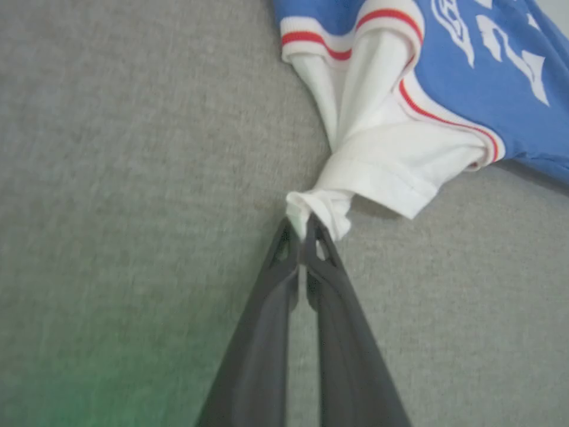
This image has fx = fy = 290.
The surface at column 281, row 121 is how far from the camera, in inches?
Close to 4.9 inches.

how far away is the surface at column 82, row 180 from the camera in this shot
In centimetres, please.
Close to 8.7 centimetres.

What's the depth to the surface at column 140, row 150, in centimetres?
9.6 centimetres, roughly.

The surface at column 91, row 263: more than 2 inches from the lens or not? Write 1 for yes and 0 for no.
1

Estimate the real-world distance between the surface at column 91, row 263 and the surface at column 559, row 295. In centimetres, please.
About 28.6 centimetres apart.

